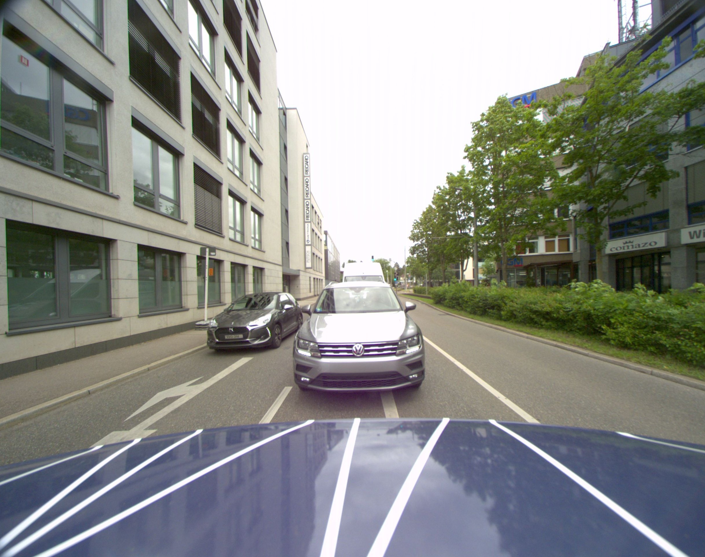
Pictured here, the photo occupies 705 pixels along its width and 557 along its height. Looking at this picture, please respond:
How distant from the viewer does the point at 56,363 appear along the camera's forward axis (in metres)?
5.37

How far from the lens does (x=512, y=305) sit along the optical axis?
9.48 metres

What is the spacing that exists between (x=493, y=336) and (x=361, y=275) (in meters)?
5.64

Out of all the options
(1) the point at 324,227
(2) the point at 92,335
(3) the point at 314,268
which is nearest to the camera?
(2) the point at 92,335

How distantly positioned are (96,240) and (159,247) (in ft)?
6.48

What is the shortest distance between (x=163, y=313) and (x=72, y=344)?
2.93 m

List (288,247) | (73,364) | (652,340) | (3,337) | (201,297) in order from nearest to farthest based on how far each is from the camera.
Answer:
(3,337), (652,340), (73,364), (201,297), (288,247)

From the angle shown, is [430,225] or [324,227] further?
[324,227]

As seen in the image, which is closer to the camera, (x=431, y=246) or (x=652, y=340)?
(x=652, y=340)

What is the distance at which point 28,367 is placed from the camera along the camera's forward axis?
493 centimetres

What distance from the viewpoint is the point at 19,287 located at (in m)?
5.07

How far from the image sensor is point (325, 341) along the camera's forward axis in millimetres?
3351

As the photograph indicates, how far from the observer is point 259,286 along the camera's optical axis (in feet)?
57.3

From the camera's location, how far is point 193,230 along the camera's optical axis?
395 inches

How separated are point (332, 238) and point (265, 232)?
48.0 metres

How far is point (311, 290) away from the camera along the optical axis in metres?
34.6

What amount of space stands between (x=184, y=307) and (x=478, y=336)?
1015 cm

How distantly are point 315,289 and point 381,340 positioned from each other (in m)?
35.8

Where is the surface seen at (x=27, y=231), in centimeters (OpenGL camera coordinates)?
(-603, 86, -506)

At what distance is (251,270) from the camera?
15.2 m

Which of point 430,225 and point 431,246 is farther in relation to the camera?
point 431,246

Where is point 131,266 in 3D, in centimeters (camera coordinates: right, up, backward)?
(-597, 33, -728)

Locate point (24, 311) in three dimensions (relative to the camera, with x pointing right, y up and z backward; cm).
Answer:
(-618, -63, -508)
